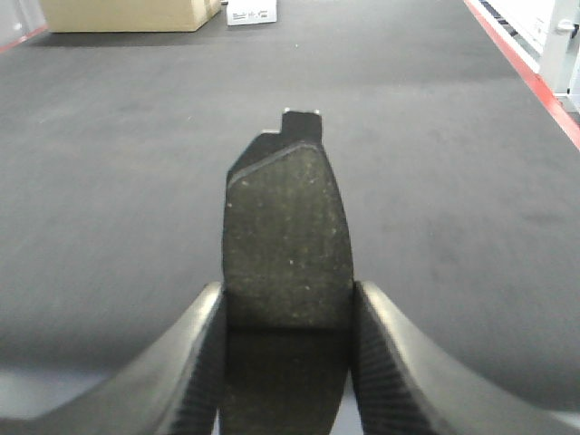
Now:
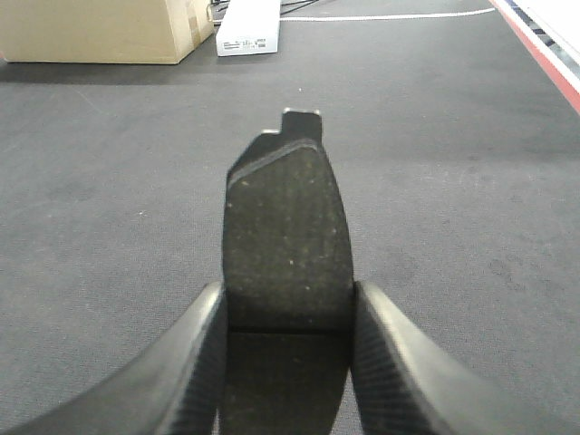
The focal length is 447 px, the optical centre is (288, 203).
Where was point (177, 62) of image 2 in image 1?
[195, 29]
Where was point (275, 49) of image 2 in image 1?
[274, 19]
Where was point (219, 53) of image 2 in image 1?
[229, 22]
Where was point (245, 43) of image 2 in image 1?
[250, 14]
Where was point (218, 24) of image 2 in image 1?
[225, 3]
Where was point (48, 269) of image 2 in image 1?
[132, 146]
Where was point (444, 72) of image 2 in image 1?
[409, 32]
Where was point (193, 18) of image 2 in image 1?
out of view
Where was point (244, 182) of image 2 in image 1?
moved
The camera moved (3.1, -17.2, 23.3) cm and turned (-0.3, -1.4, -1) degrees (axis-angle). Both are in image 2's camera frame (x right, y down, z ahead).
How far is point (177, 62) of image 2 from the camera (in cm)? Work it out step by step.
In image 1: (195, 29)
Lens distortion: small
With the camera's turn undone = (195, 29) rotated by (0.3, 1.4, 1) degrees = (209, 26)
Disparity in y = 26 - 62 = -36 px
Pixels from centre = 26 - 203 = -177 px
Depth = (focal length * move down - pixels from centre * move ahead) / disparity = (447 * (-17.2) - (-177) * 23.3) / (-36) = (-7688.4 - (-4124.1)) / (-36) = -3564.3 / (-36) = 99.0 cm
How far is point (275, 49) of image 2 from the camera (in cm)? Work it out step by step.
In image 1: (274, 19)
Lens distortion: small
With the camera's turn undone = (274, 19) rotated by (0.3, 1.4, 1) degrees = (288, 16)
Disparity in y = 16 - 49 = -33 px
Pixels from centre = 16 - 203 = -187 px
Depth = (focal length * move down - pixels from centre * move ahead) / disparity = (447 * (-17.2) - (-187) * 23.3) / (-33) = (-7688.4 - (-4357.1)) / (-33) = -3331.3 / (-33) = 100.9 cm
